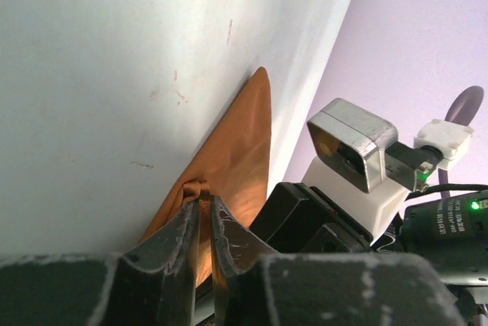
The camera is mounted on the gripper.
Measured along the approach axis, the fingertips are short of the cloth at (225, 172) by 27 millimetres.
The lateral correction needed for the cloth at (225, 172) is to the right.
